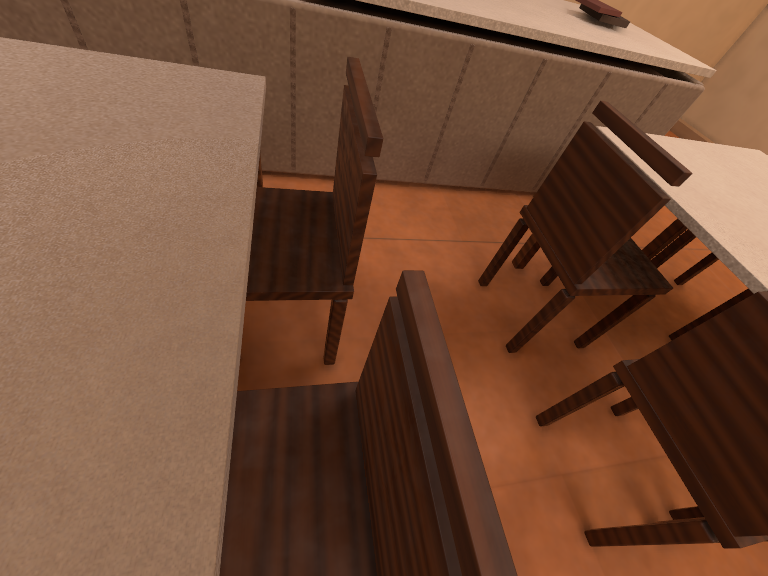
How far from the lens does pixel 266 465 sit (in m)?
0.636

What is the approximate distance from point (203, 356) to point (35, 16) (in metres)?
1.738

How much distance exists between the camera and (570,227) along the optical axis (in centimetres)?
115.8

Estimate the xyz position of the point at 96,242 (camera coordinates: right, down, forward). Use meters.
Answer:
(-0.457, -0.072, 0.534)

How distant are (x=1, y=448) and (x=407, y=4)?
1.838 metres

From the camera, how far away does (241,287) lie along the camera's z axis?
53.8cm

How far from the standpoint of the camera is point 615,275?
1222 millimetres

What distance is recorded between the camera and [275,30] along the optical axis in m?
1.415

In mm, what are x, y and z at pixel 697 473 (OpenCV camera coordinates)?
(744, 440, 798)

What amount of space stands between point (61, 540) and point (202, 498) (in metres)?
0.121

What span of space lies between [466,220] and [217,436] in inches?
74.93

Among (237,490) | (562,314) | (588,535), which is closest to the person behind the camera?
(237,490)

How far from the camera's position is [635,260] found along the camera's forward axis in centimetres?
130.7

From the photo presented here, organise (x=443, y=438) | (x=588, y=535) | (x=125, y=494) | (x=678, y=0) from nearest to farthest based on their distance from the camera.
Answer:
(x=443, y=438), (x=125, y=494), (x=588, y=535), (x=678, y=0)

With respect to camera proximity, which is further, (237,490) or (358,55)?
(358,55)

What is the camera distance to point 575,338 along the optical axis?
5.426 ft

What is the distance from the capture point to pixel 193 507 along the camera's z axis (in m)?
0.358

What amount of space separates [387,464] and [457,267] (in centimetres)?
140.0

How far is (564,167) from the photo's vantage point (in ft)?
3.879

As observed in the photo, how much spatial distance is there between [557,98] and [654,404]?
1.683 meters

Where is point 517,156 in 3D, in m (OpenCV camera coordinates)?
(0.842, -0.830, 2.120)

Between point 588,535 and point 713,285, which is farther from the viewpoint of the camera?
point 713,285

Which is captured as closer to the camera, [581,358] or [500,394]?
[500,394]
